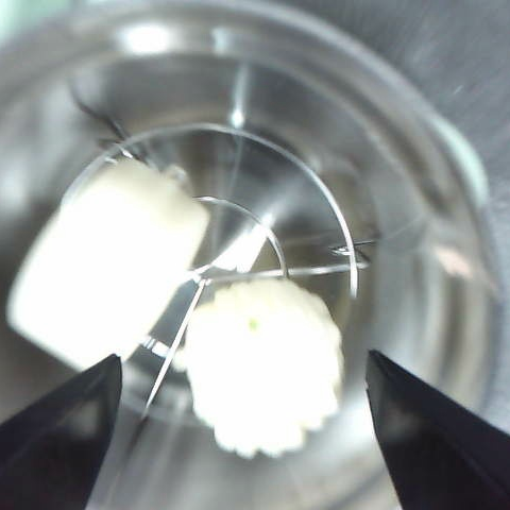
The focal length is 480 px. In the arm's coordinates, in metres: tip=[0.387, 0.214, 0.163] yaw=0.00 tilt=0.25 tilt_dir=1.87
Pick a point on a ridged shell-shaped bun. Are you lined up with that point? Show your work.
Ridged shell-shaped bun: pixel (264, 363)
Going straight down, the gripper lands at: (251, 344)
Offset right in the image ≈ 0.004 m
Offset up in the image ≈ -0.005 m
Image right, in the arm's axes = (cos(yaw), sin(yaw)) = (cos(0.00), sin(0.00)) = (1.000, 0.000)
Image up, in the arm's axes = (-sin(yaw), cos(yaw)) = (0.000, 1.000)
Move = offset right × image right + offset up × image up = 0.004 × (1.000, 0.000) + (-0.005) × (0.000, 1.000) = (0.004, -0.005) m
Target = tip + move = (0.387, 0.214) + (0.004, -0.005) = (0.391, 0.209) m
Distance to move = √(0.004² + (-0.005)²) = 0.006 m
Lined up (within 0.02 m)? 0.006 < 0.02, so yes
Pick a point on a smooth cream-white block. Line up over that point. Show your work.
Smooth cream-white block: pixel (107, 260)
Going straight down, the gripper lands at: (251, 344)
Offset right in the image ≈ -0.038 m
Offset up in the image ≈ 0.026 m
Image right, in the arm's axes = (cos(yaw), sin(yaw)) = (cos(0.00), sin(0.00)) = (1.000, 0.000)
Image up, in the arm's axes = (-sin(yaw), cos(yaw)) = (0.000, 1.000)
Move = offset right × image right + offset up × image up = -0.038 × (1.000, 0.000) + 0.026 × (0.000, 1.000) = (-0.038, 0.026) m
Target = tip + move = (0.387, 0.214) + (-0.038, 0.026) = (0.349, 0.240) m
Distance to move = √((-0.038)² + 0.026²) = 0.046 m
Lined up to begin with (within 0.02 m)? 0.046 ≥ 0.02, so no
